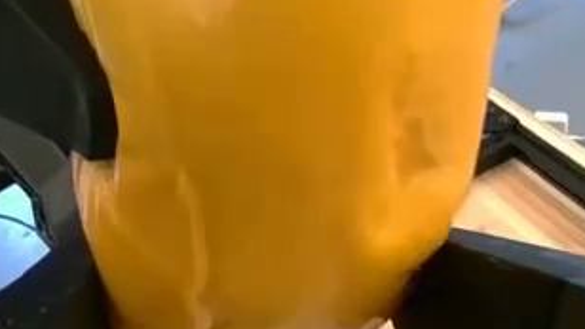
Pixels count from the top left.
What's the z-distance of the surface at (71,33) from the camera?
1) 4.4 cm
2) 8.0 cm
2)
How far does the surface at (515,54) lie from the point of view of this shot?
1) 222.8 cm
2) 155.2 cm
1)
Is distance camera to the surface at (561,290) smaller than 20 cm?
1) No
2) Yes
2)
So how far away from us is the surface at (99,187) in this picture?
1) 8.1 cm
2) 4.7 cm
1)
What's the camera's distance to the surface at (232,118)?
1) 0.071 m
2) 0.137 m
1)
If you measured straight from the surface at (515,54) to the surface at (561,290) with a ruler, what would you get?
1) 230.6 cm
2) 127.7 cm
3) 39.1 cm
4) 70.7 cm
1)
